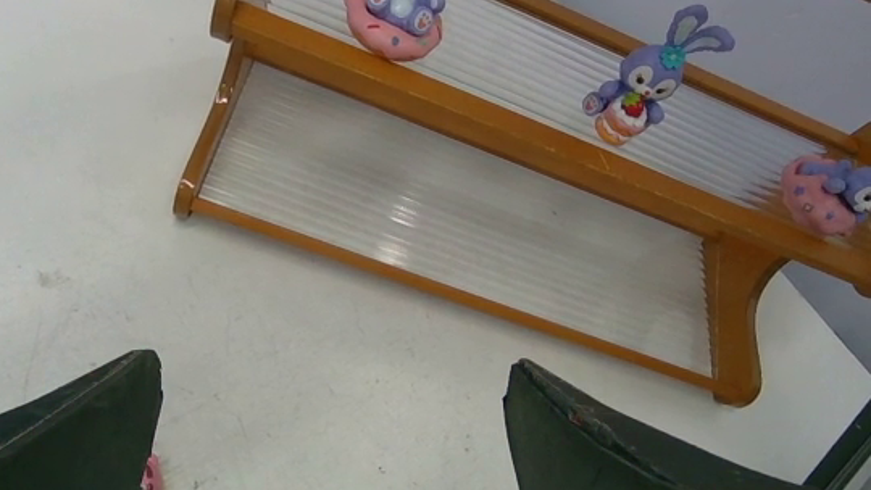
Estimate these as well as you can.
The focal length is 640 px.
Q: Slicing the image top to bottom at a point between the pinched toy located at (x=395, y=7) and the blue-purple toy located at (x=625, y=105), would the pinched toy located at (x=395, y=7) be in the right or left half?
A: Left
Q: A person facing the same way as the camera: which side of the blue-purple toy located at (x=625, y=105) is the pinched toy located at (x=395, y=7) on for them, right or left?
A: Left
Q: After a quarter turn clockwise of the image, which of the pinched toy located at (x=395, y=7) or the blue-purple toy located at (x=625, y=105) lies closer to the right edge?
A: The pinched toy
